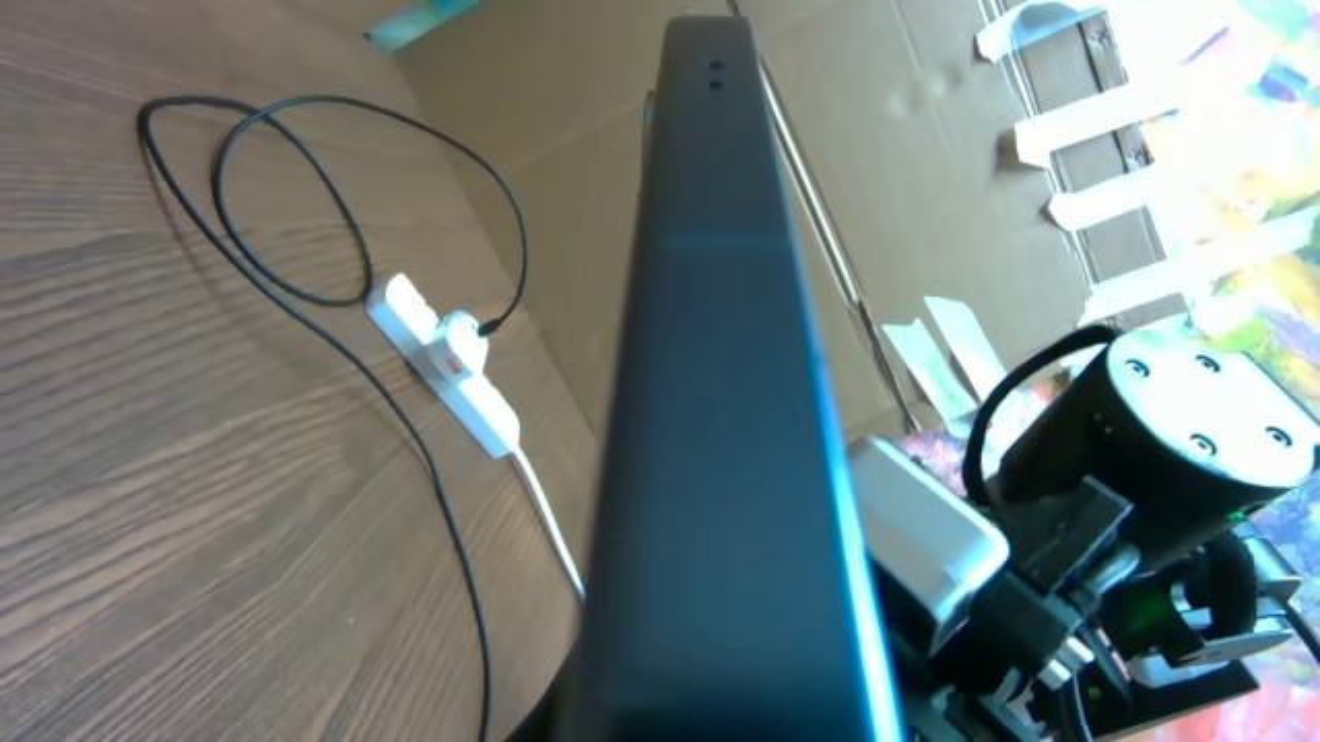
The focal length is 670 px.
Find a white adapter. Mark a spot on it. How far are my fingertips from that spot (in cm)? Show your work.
Where the fingertips would meet: at (655, 609), depth: about 9.5 cm
White adapter: at (442, 347), depth: about 59.8 cm
Ahead = object depth - fingertip depth = 59.8 - 9.5 = 50.3 cm
Right of the fingertips: about -19.5 cm
Down from the fingertips: about -5.6 cm
Total distance = sqrt(ahead^2 + right^2 + down^2) = sqrt(50.3^2 + (-19.5)^2 + (-5.6)^2) = 54.2 cm
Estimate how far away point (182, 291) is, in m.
0.40
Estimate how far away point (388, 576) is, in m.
0.46
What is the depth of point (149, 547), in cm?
31.4
